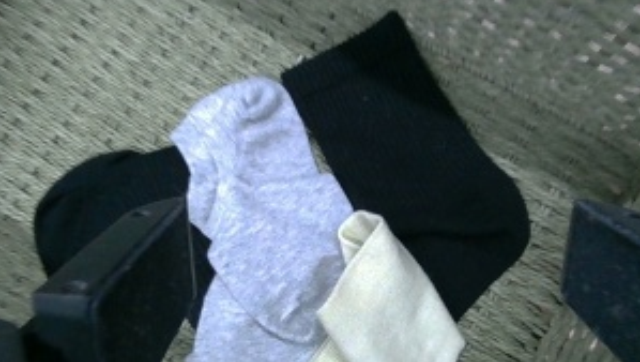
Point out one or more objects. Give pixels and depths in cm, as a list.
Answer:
- cream sock (379,335): 20.2 cm

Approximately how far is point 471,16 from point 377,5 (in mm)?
56

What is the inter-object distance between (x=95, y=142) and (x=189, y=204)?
0.264 feet

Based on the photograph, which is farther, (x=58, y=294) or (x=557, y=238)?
(x=557, y=238)

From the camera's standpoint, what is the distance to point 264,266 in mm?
221

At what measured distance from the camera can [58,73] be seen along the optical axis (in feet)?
0.919

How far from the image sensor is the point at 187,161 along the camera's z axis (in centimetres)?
23.4

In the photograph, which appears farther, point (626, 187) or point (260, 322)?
point (626, 187)

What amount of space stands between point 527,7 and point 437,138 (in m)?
0.078

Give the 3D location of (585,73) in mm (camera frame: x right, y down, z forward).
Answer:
(119, -48, 205)

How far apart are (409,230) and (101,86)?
195 millimetres

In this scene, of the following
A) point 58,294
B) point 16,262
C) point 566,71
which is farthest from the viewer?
point 16,262

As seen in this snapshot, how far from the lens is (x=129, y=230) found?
8.3 cm

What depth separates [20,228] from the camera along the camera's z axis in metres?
0.265

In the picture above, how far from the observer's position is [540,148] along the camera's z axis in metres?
0.244

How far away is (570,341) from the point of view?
202 millimetres

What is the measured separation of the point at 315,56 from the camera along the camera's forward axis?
0.258 meters

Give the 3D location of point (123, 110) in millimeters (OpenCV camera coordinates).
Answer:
(-113, -41, 272)
